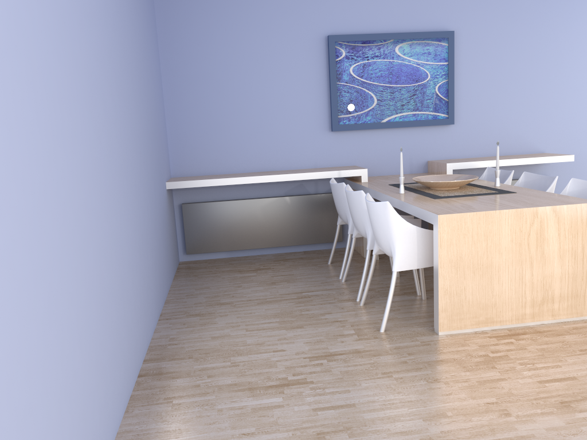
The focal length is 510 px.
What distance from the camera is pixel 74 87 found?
6.41 ft

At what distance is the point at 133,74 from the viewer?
3.28m

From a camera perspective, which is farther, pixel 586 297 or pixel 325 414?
pixel 586 297

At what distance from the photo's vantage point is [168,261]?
14.0 feet

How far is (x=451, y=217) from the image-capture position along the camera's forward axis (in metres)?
2.87

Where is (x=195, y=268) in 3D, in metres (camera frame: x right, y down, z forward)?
(-0.92, 0.46, 4.77)

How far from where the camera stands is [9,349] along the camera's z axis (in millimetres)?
1238

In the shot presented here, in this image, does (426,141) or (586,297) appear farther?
(426,141)

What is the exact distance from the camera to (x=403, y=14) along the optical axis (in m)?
4.95

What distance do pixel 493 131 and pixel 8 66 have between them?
4.85 metres

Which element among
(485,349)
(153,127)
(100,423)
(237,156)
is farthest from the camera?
(237,156)

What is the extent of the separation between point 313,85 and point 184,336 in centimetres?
284

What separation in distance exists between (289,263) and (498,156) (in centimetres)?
204

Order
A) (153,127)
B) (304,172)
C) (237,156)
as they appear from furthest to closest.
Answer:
1. (237,156)
2. (304,172)
3. (153,127)

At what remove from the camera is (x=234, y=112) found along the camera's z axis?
16.1ft

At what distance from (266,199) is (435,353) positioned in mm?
2640

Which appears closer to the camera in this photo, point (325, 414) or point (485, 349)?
point (325, 414)

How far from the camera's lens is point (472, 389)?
2.37 metres

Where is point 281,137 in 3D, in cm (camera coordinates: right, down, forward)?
(-12, -81, 499)

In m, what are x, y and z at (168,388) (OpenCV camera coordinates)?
(-0.62, 0.84, 2.54)

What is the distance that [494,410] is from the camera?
2188 mm

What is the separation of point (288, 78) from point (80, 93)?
10.2ft

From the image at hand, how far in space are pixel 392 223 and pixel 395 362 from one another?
81 cm
